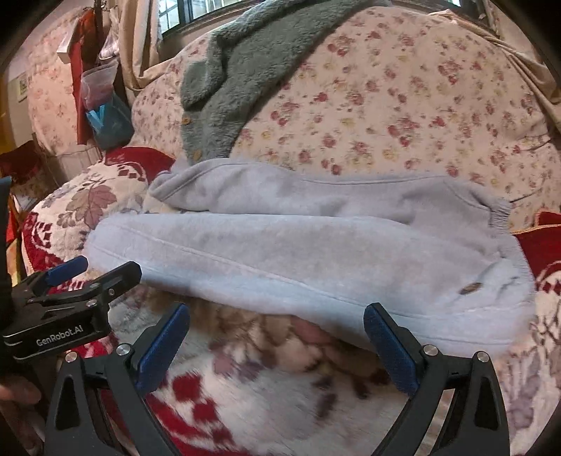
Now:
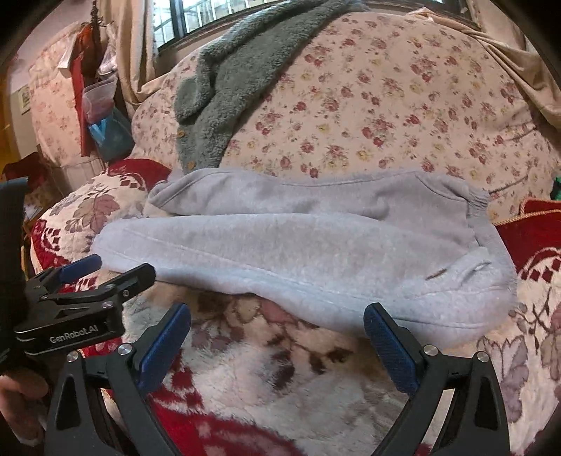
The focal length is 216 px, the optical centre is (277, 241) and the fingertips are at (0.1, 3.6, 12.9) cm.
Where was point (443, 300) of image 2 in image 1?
[482, 317]
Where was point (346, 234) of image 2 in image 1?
[384, 242]
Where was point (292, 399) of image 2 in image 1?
[334, 427]
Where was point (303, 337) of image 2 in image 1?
[346, 360]
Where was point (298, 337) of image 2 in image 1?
[340, 360]
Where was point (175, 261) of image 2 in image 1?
[185, 266]
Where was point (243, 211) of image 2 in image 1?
[264, 209]
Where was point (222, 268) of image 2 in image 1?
[243, 277]
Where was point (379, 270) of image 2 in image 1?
[418, 283]
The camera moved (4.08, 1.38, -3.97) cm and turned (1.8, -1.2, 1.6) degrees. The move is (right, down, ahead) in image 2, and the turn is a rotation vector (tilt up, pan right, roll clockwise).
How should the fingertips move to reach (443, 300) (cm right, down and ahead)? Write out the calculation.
Match in image 1: (482, 317)
Lens distortion: too large to triangulate
Depth by eye ≈ 16.2 cm
Right of the camera ≈ 16.6 cm
Down from the camera ≈ 5.9 cm
From the fingertips = (right, down, depth) − fingertips = (16.6, 5.9, 16.2) − (0.1, 3.6, 12.9) = (16.5, 2.3, 3.3) cm
Between the fingers? no
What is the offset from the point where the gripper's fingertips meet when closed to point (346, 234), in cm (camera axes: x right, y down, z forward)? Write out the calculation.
Match in image 1: (384, 242)
Lens distortion: too large to triangulate
Depth by eye ≈ 24.6 cm
Right of the camera ≈ 8.1 cm
Down from the camera ≈ -0.8 cm
From the fingertips = (right, down, depth) − fingertips = (8.1, -0.8, 24.6) − (0.1, 3.6, 12.9) = (8.0, -4.4, 11.7) cm
Between the fingers? no
